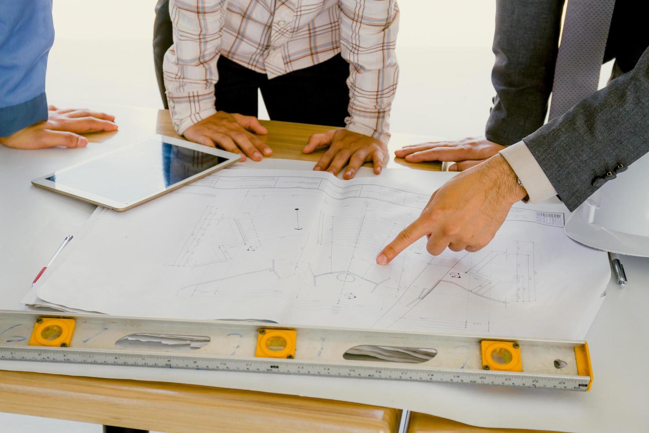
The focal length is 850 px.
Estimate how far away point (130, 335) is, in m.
0.816
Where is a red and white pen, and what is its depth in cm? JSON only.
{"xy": [53, 257], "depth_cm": 92.5}
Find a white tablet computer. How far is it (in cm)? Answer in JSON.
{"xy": [137, 172], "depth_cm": 110.7}
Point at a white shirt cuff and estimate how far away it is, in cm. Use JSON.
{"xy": [528, 172], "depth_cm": 92.7}
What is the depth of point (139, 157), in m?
1.160
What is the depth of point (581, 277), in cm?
90.6
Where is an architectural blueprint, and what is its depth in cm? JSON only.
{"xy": [328, 259], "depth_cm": 93.4}
